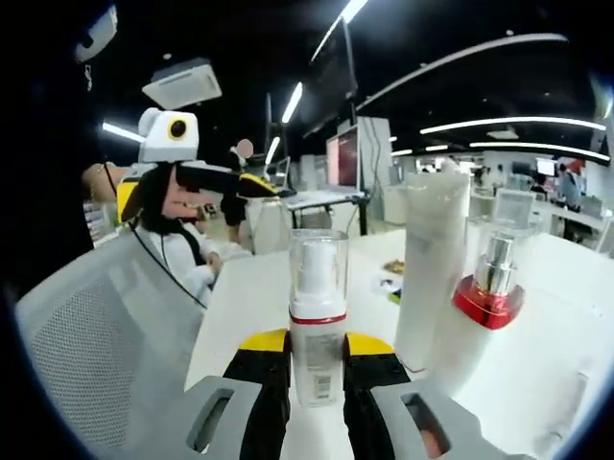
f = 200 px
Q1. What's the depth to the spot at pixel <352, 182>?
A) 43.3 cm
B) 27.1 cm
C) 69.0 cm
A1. C

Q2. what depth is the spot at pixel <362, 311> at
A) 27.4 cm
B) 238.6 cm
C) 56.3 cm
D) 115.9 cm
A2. A

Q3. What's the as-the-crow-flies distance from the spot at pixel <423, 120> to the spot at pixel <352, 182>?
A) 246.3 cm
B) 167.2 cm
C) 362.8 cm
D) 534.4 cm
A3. D

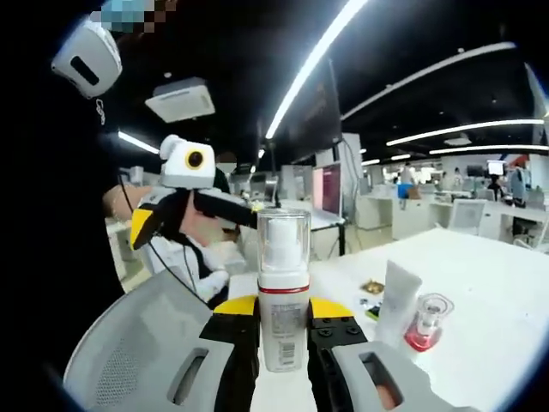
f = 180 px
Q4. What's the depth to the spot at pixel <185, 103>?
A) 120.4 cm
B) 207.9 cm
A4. B

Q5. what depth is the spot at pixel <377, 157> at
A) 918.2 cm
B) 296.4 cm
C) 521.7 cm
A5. C

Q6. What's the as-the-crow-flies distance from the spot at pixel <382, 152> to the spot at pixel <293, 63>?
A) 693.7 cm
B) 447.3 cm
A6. B

